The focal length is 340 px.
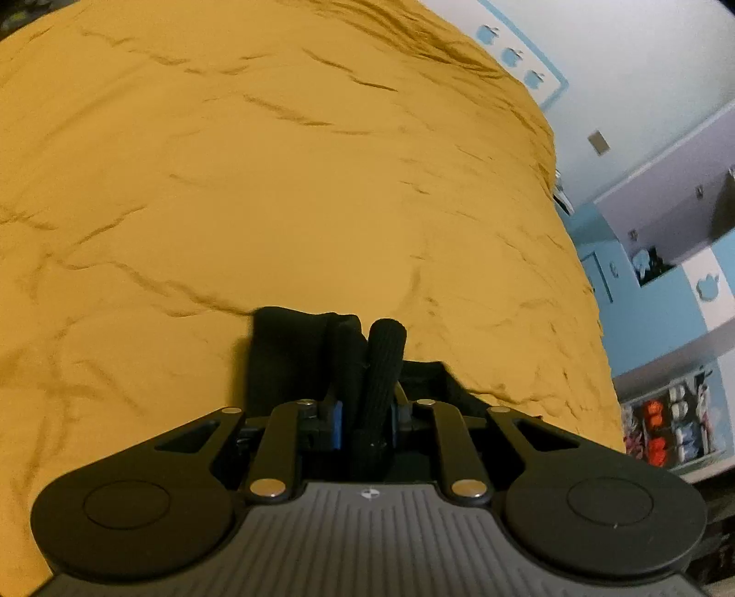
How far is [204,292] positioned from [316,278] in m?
0.13

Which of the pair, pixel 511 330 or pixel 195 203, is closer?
pixel 195 203

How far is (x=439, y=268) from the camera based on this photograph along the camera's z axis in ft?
1.70

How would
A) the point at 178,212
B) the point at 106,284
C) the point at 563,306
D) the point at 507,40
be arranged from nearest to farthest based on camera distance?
the point at 106,284
the point at 178,212
the point at 563,306
the point at 507,40

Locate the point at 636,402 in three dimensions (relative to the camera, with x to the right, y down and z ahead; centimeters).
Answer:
(150.6, 54.0, 147.5)

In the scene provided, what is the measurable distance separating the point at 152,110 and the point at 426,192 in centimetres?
48.4

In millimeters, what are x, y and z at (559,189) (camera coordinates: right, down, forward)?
(1021, -647, 1599)

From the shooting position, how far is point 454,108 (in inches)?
39.84

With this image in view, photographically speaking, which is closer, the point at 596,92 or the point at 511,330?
the point at 511,330

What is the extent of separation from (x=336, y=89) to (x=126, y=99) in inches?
17.75

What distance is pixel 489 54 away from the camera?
47.34 inches

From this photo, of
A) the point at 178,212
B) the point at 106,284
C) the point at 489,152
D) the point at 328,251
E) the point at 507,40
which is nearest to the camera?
the point at 106,284

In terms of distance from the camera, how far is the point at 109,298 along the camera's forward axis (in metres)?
0.22

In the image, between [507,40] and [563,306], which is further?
[507,40]

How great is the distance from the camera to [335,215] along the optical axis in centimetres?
43.4

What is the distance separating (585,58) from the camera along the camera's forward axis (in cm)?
123.9

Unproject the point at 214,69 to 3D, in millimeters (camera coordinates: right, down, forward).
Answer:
(-266, -398, 425)

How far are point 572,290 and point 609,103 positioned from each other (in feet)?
5.11

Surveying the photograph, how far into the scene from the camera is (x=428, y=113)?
851 mm

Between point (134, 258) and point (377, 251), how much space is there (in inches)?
11.68

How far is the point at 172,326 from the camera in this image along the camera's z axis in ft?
0.83

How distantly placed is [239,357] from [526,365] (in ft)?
1.55

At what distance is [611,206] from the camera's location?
5.088ft
